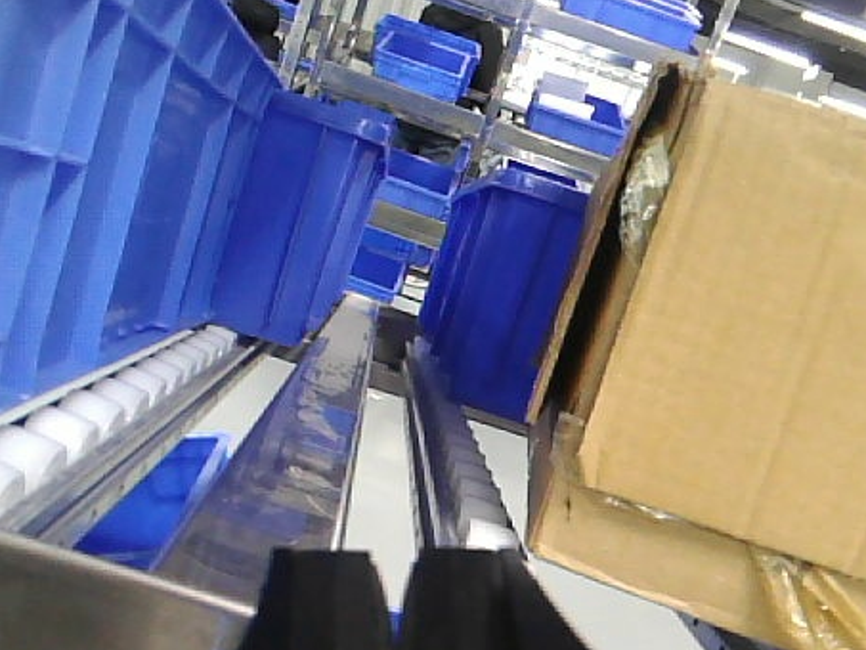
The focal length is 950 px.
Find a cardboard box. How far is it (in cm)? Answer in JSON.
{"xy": [782, 383], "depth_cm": 34.6}
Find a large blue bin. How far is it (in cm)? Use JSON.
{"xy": [314, 171], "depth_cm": 65.3}
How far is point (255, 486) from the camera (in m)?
0.279
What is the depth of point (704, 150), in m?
0.341
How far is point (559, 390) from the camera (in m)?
0.405
